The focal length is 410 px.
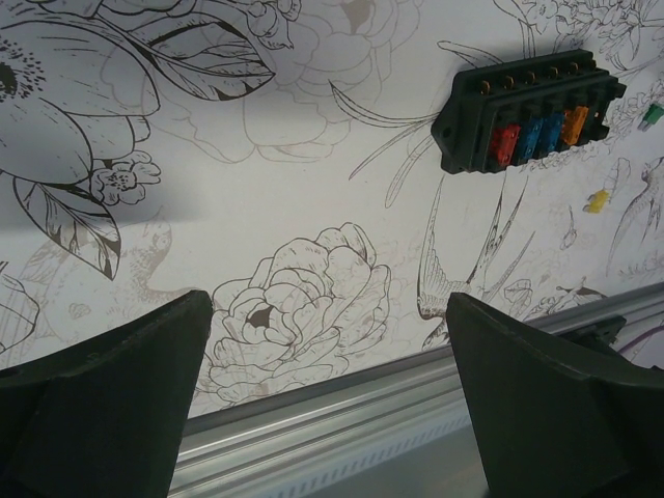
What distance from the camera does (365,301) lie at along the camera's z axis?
0.859 feet

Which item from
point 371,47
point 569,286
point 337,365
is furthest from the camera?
point 569,286

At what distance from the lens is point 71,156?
0.14m

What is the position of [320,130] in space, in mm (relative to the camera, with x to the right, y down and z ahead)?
(-5, -53, 178)

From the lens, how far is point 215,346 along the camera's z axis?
0.22m

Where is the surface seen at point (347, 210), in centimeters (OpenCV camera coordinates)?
(0.8, -2.1, 21.1)

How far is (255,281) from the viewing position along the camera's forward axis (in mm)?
208

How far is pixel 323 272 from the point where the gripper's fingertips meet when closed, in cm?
7.9

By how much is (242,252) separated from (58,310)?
3.11 inches

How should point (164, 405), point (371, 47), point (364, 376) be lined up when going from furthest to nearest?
point (364, 376) → point (371, 47) → point (164, 405)

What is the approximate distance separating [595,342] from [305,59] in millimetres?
503

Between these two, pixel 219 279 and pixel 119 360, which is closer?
pixel 119 360

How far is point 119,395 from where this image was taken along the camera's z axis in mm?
87

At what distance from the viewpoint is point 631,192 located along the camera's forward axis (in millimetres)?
361

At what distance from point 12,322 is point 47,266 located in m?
0.03

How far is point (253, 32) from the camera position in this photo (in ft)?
0.47

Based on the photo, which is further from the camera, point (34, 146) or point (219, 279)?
point (219, 279)

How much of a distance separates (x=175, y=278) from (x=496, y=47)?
190 mm

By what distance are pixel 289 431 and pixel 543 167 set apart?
263 millimetres

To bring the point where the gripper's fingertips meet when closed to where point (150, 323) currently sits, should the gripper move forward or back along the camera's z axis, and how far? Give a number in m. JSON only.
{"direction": "back", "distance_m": 0.041}

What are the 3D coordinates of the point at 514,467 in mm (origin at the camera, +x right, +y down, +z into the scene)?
(44, 52, 96)

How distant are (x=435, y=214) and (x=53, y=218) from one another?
0.631ft

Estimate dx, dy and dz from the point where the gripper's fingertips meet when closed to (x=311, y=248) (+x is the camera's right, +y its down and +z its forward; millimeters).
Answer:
(-5, -19, 64)

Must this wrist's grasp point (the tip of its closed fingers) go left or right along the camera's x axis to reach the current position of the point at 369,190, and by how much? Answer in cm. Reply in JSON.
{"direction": "right", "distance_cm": 2.6}

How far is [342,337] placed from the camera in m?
0.27

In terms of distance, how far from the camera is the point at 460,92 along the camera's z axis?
0.20 meters
